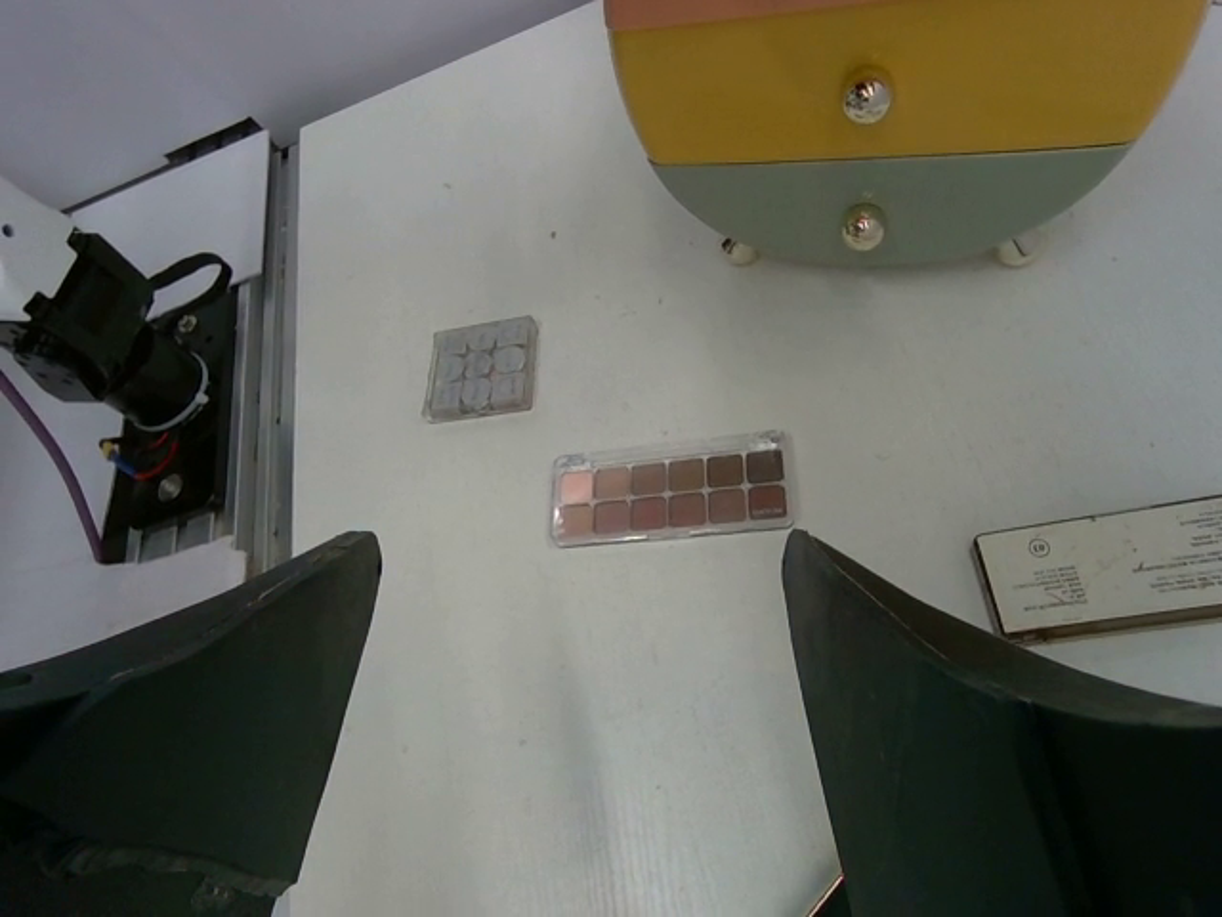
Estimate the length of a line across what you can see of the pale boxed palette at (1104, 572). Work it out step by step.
Actual size ≈ 5.0 cm
Opposite edges: (1095, 516), (1114, 629)
Apparent size = √((1114 - 1095)² + (629 - 516)²) = 115 px
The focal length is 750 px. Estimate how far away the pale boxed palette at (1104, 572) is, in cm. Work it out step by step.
Distance = focal length × actual size / apparent size = 750 × 5.0 / 115 = 32.6 cm
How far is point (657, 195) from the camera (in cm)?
51.1
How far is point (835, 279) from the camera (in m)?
0.44
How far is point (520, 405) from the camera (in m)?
0.46
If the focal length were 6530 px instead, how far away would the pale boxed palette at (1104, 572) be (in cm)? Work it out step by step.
Distance = focal length × actual size / apparent size = 6530 × 5.0 / 115 = 283.9 cm
